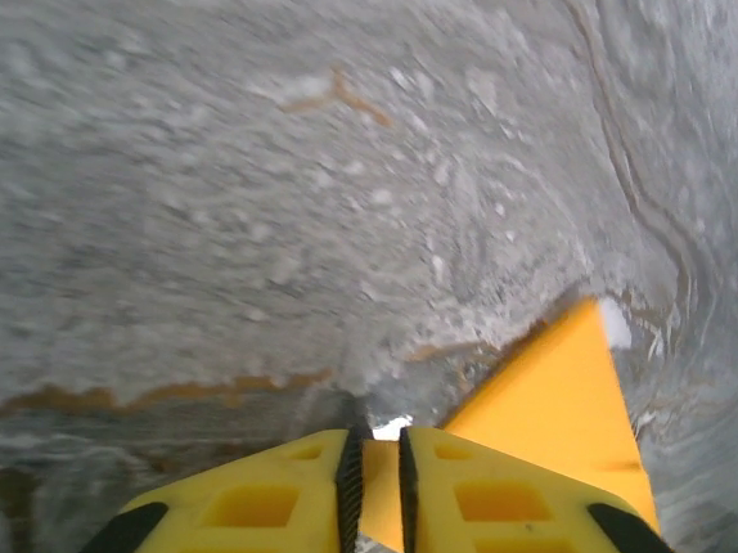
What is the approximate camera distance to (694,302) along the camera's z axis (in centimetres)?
16.4

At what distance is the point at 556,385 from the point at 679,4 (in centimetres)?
11.7

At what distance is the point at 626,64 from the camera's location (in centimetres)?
13.2

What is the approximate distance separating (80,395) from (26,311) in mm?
14

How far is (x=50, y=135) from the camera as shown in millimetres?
65

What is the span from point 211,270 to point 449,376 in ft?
0.182

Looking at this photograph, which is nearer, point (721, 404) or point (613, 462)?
point (613, 462)

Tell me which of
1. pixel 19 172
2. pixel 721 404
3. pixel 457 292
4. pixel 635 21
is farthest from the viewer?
pixel 721 404

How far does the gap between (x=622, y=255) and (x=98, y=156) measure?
12.9 cm

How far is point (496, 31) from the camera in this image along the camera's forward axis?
0.348 feet

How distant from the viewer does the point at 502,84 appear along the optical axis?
108 millimetres

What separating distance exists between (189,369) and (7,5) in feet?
0.176

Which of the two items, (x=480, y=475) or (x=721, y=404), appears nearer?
(x=480, y=475)

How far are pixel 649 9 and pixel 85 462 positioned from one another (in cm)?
16.7

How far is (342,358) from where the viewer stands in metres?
0.093

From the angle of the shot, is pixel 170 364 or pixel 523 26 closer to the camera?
pixel 170 364

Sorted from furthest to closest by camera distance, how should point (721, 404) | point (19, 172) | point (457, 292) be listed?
point (721, 404), point (457, 292), point (19, 172)

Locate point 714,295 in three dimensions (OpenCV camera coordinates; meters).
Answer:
(0.118, 0.006, 0.171)

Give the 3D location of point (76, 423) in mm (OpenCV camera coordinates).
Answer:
(-41, 21, 70)

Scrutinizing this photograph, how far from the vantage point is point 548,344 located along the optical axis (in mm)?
122

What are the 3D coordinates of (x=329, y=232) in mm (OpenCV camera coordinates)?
(-7, -8, 89)

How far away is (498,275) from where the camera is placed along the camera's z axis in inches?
4.44

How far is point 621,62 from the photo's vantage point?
131 millimetres
